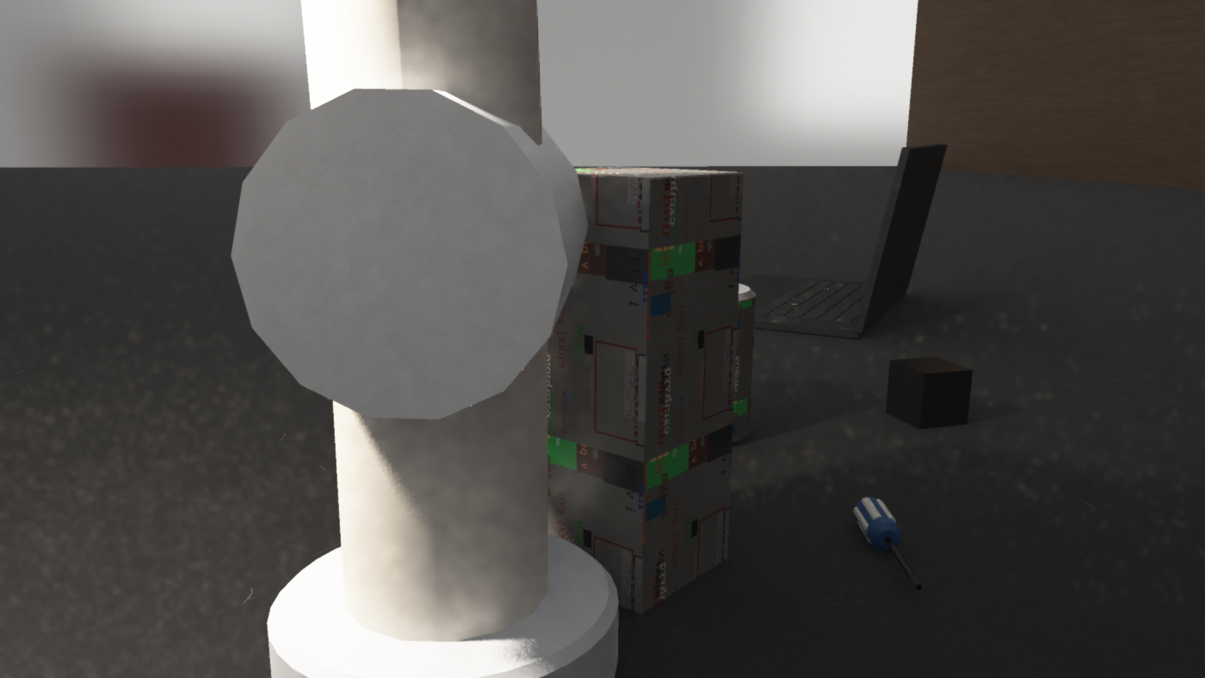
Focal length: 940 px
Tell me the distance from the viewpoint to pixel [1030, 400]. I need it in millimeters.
786
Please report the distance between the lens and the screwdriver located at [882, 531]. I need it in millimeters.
497
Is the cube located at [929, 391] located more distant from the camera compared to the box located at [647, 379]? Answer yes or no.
Yes.
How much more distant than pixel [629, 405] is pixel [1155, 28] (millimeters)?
3381
